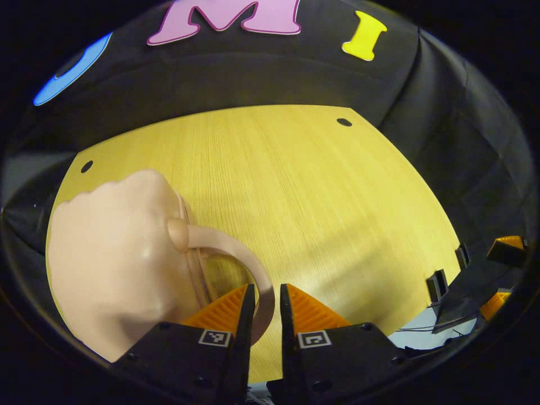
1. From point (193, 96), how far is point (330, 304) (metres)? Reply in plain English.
The straight-line distance between point (193, 96) and point (330, 304) is 0.558 m.
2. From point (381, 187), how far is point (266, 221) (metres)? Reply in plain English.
The straight-line distance between point (381, 187) and point (266, 221) is 0.244 m.
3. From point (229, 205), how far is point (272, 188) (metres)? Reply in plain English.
The straight-line distance between point (229, 205) and point (272, 188) is 0.074 m.
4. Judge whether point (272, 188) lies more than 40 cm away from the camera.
No.
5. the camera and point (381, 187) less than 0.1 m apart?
No.
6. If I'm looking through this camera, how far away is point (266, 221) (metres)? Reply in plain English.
The camera is separated from point (266, 221) by 0.255 m.
